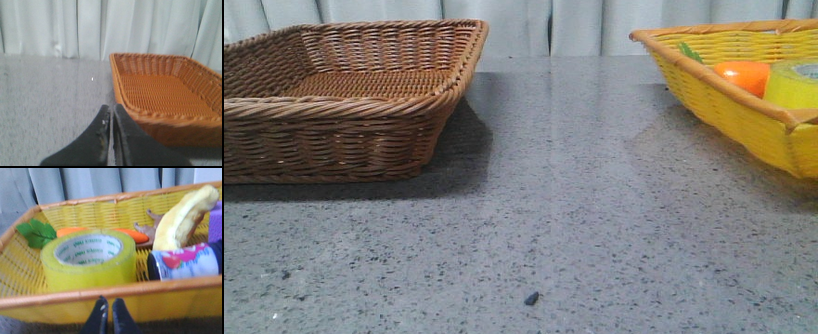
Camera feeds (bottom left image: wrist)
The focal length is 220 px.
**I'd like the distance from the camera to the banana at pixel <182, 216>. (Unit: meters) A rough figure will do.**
0.31 m, roughly.

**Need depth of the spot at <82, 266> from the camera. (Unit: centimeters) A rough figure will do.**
Estimated at 22 cm.

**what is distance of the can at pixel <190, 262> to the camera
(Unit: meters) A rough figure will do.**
Around 0.23 m.

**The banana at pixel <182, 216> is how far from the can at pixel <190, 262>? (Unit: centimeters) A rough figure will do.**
Straight line: 10 cm.

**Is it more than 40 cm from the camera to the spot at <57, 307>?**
no

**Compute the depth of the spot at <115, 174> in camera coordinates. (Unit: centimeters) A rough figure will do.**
That's 59 cm.

